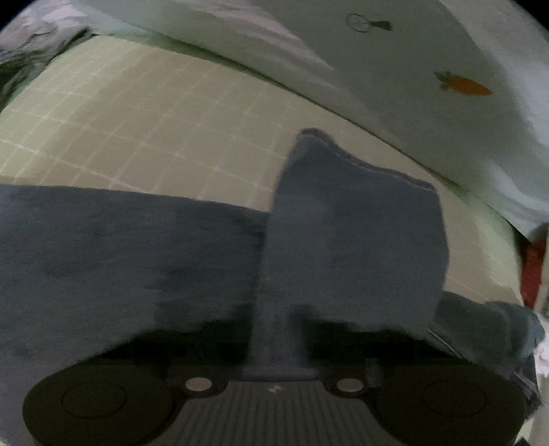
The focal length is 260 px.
Let me know the depth of the spot at (106, 120).
(A) 17 mm
(B) 175 mm
(C) 80 mm
(D) 36 mm
B
What's the camera's distance to the spot at (403, 74)?
(A) 323 mm
(B) 192 mm
(C) 546 mm
B
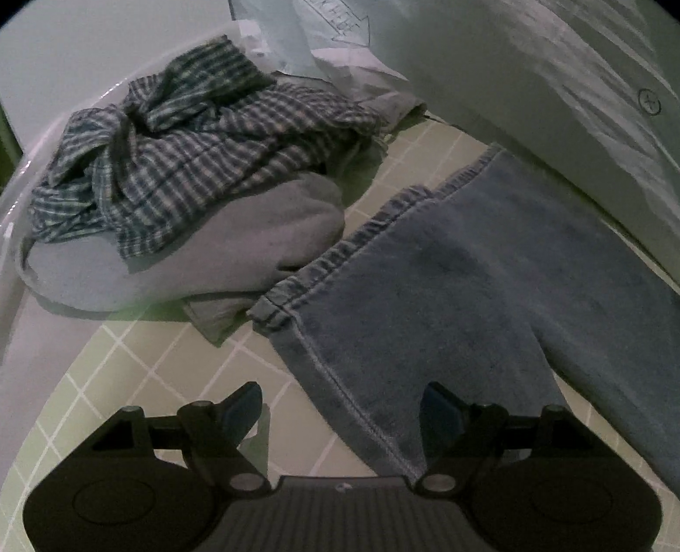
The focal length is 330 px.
Let me know the depth of the spot at (575, 125).
(A) 147 mm
(B) 250 mm
B
What's the camera's distance to the spot at (398, 360)?
(A) 87 mm
(B) 180 mm
B
